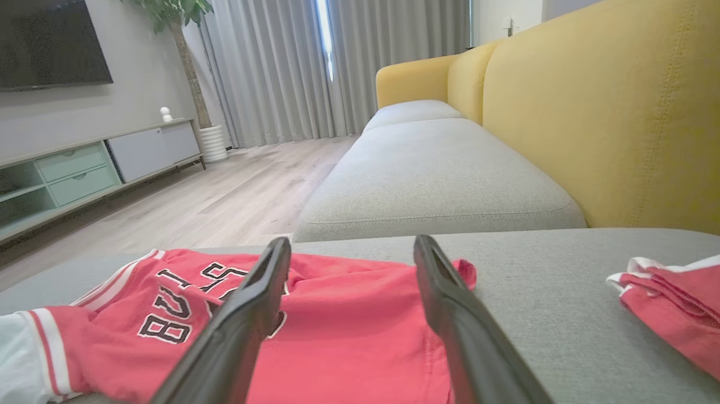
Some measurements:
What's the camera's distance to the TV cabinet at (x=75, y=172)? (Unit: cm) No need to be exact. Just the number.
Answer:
178
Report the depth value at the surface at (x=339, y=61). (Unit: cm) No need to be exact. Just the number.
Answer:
349
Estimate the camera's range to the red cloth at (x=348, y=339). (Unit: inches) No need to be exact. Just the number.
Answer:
9
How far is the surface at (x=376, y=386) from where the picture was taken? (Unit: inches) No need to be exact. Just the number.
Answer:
8
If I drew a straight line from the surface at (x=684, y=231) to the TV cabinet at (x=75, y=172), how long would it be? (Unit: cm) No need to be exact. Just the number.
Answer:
259
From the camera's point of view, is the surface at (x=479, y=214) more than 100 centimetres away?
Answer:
No.
